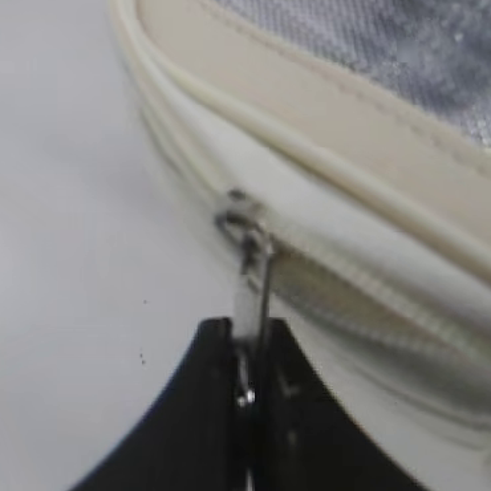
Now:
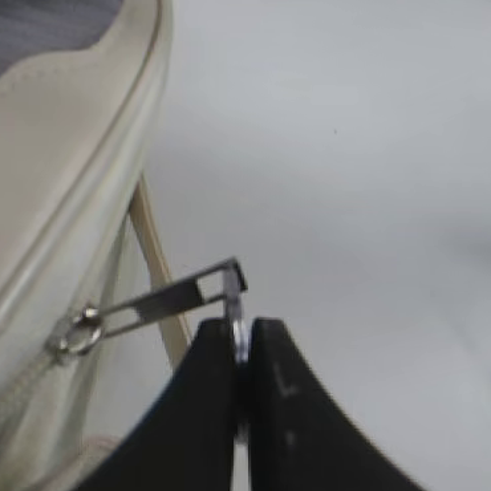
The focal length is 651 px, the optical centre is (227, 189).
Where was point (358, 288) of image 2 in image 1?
out of view
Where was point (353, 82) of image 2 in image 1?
out of view
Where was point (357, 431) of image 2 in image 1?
on the gripper
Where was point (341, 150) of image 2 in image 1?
out of view
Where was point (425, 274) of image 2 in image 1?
out of view
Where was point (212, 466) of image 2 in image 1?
on the gripper
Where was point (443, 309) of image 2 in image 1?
out of view
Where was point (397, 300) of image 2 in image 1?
out of view
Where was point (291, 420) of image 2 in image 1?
on the gripper
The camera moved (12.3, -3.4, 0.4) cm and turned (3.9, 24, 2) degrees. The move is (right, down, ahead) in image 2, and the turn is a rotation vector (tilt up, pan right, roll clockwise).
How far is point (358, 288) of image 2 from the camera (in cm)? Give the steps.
In image 1: out of view, so can't triangulate
Estimated depth ≈ 29.3 cm
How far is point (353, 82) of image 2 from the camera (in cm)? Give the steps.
In image 1: out of view, so can't triangulate
Estimated depth ≈ 36.4 cm
